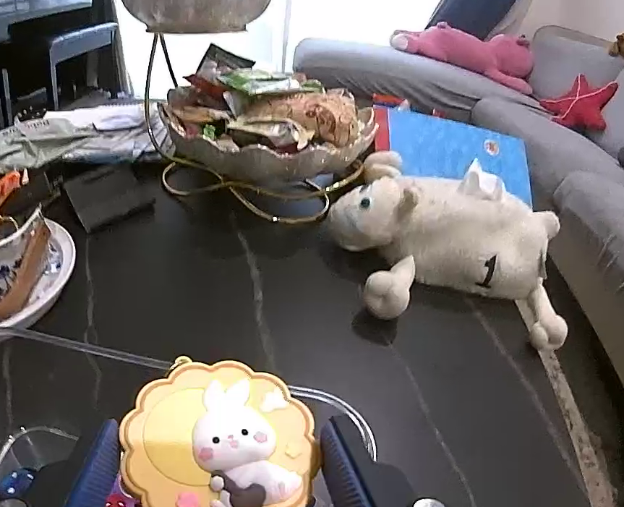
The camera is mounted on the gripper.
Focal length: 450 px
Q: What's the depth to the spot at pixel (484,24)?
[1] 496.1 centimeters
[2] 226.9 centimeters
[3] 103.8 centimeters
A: 2
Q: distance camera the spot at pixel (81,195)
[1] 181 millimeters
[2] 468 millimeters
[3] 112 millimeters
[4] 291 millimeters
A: 2
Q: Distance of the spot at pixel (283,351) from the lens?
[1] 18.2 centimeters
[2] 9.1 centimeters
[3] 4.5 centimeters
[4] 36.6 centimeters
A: 4
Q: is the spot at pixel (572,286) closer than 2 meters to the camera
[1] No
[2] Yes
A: 2
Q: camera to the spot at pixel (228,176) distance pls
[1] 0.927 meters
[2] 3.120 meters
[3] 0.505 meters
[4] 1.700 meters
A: 3
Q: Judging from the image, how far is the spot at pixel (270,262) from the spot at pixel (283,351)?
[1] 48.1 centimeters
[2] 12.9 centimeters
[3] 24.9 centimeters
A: 2
